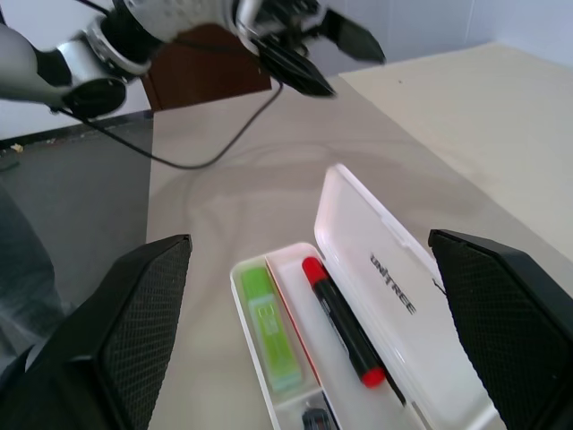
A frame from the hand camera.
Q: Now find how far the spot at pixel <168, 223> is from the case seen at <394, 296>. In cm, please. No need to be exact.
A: 28 centimeters
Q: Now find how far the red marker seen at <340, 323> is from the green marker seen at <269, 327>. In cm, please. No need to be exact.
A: 6 centimeters
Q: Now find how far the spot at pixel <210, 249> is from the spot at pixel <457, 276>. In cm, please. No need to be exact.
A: 32 centimeters
